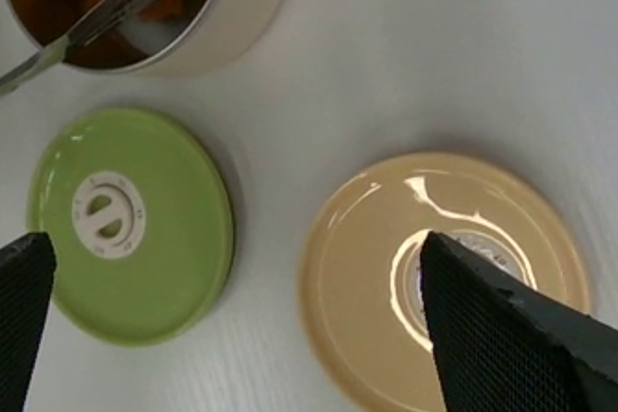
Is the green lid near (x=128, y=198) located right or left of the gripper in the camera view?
Left.
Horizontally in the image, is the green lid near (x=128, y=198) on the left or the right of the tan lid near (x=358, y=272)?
Left.
